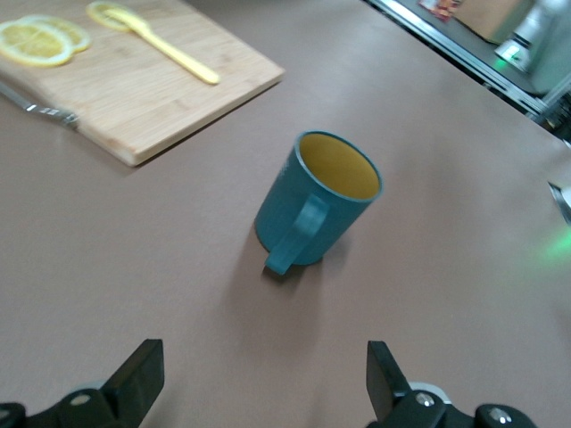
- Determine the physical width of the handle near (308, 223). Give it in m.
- 0.017 m
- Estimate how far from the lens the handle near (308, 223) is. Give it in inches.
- 9.6 in
